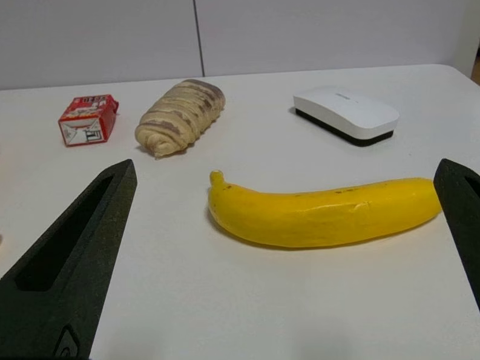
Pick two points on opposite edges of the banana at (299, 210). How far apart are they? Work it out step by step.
Physical span ~ 17.3 cm
Edge pixels: (208, 207), (435, 215)
Span in pixels = sqrt((435 - 208)**2 + (215 - 207)**2) = 227 px
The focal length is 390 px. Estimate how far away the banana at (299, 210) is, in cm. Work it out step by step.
Distance = focal length * physical span / span in pixels = 390 * 17.3 / 227 = 29.7 cm
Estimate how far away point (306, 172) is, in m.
0.387
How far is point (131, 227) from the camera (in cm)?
33.0
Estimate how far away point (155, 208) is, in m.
0.350
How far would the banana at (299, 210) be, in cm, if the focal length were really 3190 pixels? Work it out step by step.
Distance = focal length * physical span / span in pixels = 3190 * 17.3 / 227 = 243.1 cm
